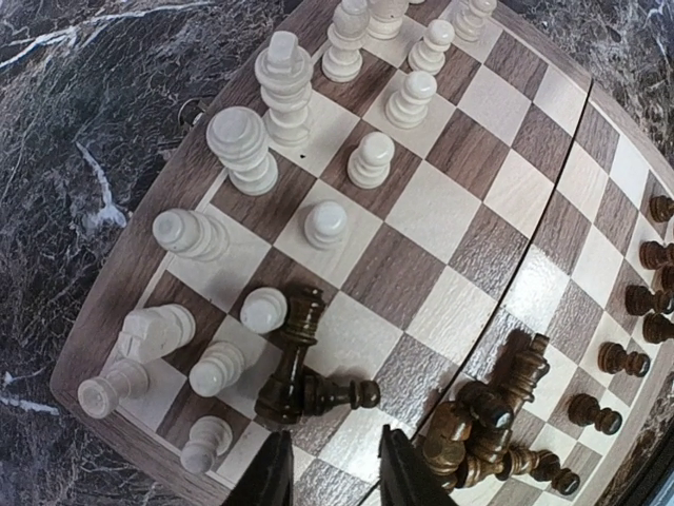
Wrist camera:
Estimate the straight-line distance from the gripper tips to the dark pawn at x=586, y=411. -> 0.12 m
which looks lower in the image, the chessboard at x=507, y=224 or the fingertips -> the fingertips
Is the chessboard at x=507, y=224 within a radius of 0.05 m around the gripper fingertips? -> nope
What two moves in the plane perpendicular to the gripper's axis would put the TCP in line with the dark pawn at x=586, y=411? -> right by 0.12 m, down by 0.03 m
